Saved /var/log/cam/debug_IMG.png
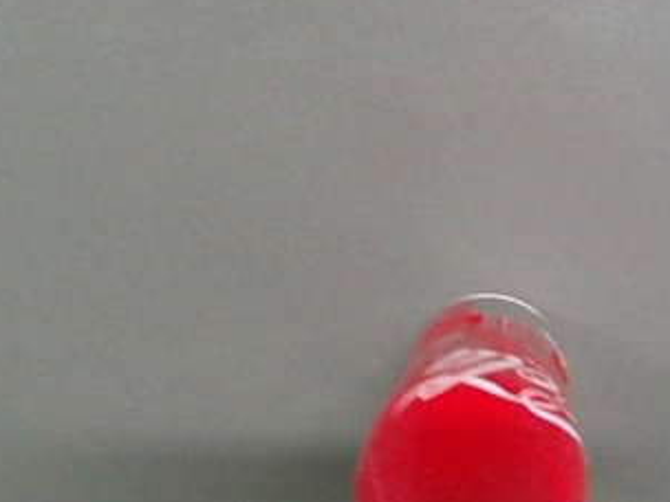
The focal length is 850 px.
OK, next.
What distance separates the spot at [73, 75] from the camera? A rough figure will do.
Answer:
The picture puts the spot at [73, 75] at a depth of 0.31 m.
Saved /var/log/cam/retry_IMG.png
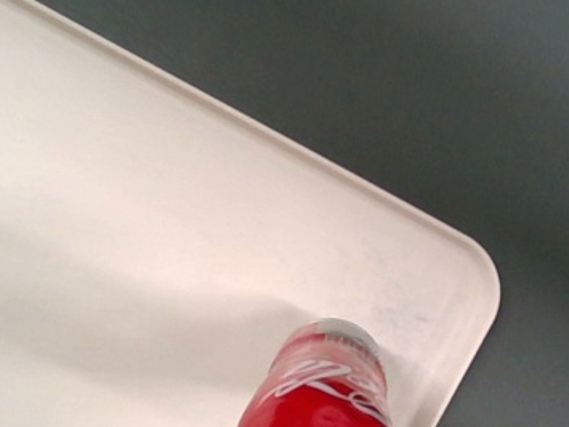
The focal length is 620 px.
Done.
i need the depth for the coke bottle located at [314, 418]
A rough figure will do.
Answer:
The picture puts the coke bottle located at [314, 418] at a depth of 0.15 m.
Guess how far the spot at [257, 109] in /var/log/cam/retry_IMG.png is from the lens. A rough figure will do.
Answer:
Relative to the camera, the spot at [257, 109] in /var/log/cam/retry_IMG.png sits at a depth of 0.36 m.
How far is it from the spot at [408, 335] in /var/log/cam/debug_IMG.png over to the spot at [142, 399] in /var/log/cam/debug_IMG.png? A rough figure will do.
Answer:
The spot at [408, 335] in /var/log/cam/debug_IMG.png and the spot at [142, 399] in /var/log/cam/debug_IMG.png sit about 0.10 m from each other.
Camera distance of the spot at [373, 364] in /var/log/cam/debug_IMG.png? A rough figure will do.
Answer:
The distance from the camera to the spot at [373, 364] in /var/log/cam/debug_IMG.png is 0.30 m.
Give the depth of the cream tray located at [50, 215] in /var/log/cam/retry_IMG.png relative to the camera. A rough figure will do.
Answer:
From the lens, the cream tray located at [50, 215] in /var/log/cam/retry_IMG.png is about 0.35 m away.
